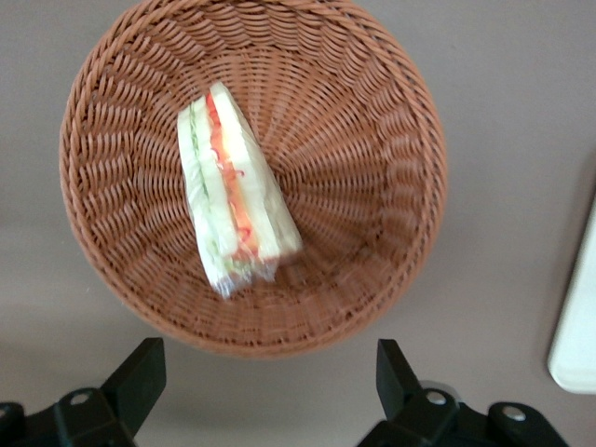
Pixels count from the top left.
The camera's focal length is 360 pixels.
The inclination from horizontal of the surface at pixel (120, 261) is 63°.
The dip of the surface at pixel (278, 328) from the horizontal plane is 59°.
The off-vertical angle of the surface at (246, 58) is 79°.
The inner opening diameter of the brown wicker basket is 27.5 centimetres.
